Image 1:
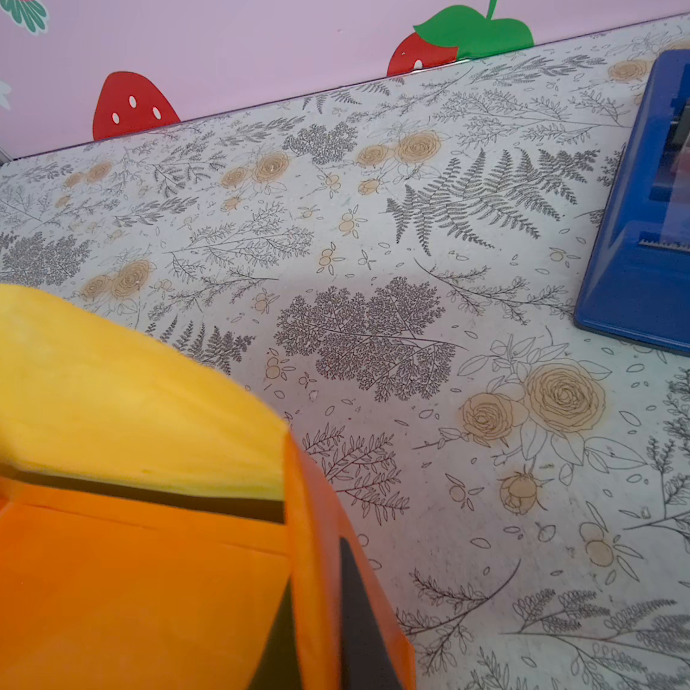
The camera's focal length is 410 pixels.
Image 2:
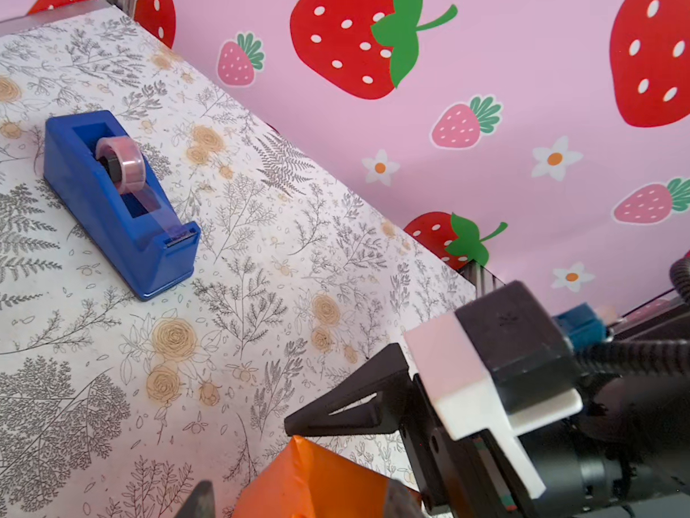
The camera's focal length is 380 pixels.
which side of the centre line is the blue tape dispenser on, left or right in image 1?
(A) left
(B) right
B

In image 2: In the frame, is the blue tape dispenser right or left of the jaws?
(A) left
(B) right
A

